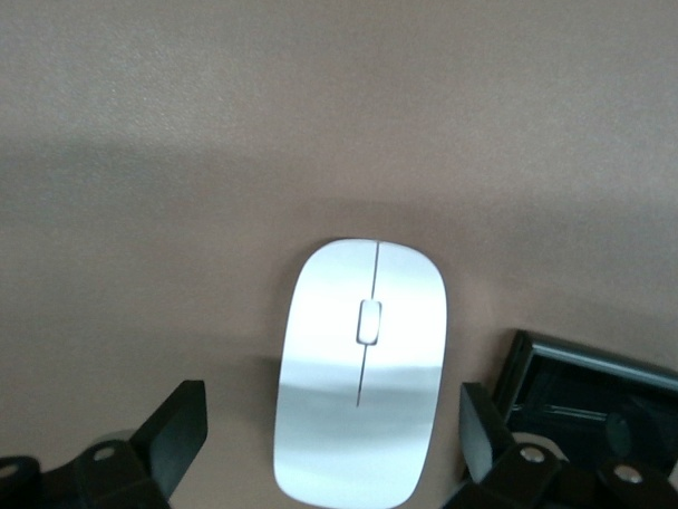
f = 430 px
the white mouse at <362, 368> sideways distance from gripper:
0.011 m to the right
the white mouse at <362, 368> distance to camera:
0.147 m
